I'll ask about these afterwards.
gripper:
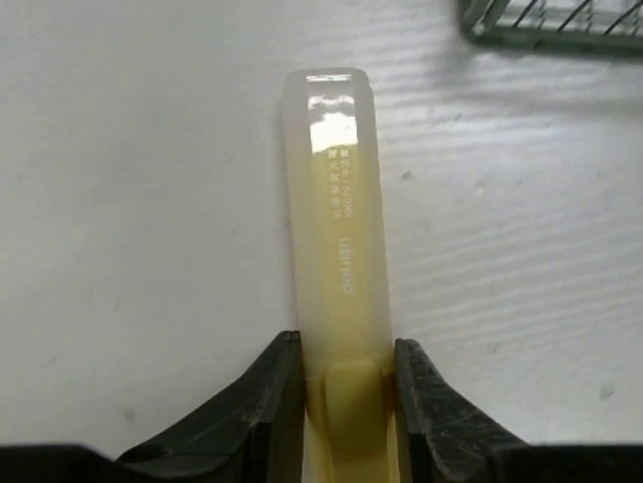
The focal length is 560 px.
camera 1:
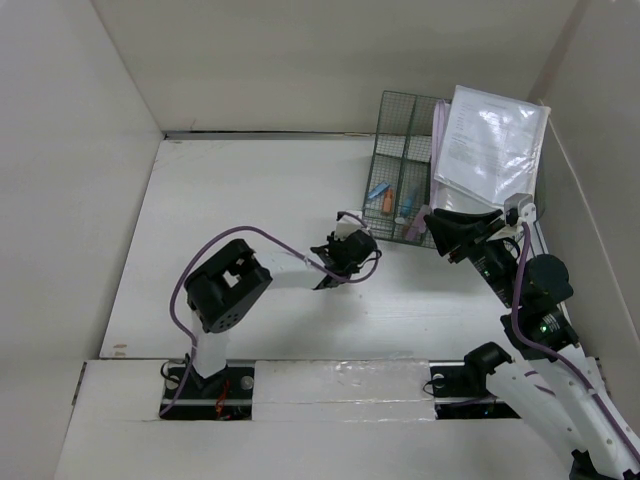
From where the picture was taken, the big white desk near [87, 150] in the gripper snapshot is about 16.0 cm away.
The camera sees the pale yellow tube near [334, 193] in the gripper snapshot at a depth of 14.1 cm.
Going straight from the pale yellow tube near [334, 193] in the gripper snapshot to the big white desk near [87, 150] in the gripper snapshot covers 7.0 cm.
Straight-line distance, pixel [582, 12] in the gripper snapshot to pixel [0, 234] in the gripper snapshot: 16.9 cm.
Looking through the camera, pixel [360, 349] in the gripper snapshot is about 13.7 cm away.
